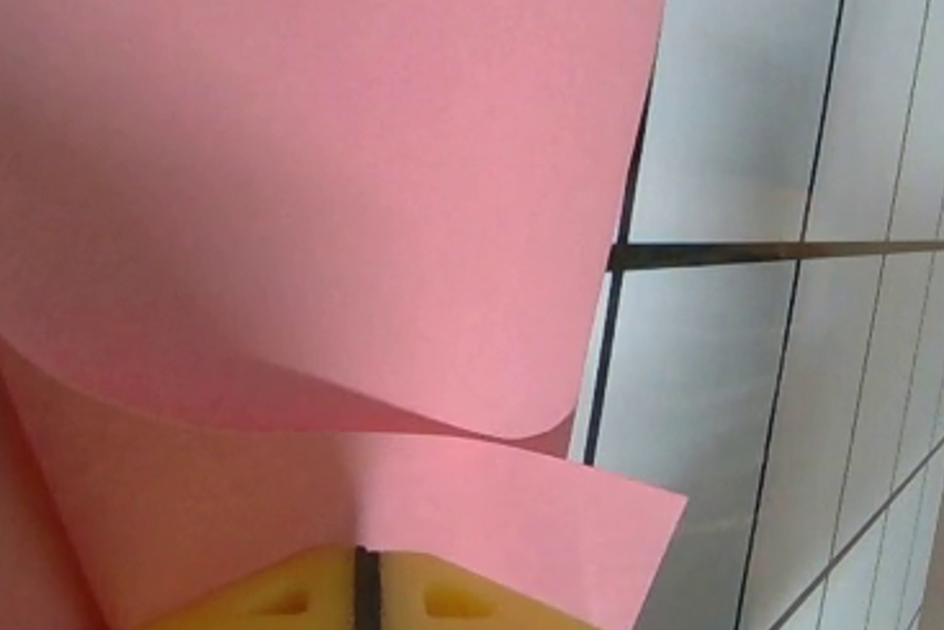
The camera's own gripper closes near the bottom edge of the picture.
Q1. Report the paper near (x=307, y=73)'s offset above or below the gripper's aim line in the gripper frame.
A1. up by 46 mm

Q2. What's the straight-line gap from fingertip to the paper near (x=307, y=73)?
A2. about 49 mm

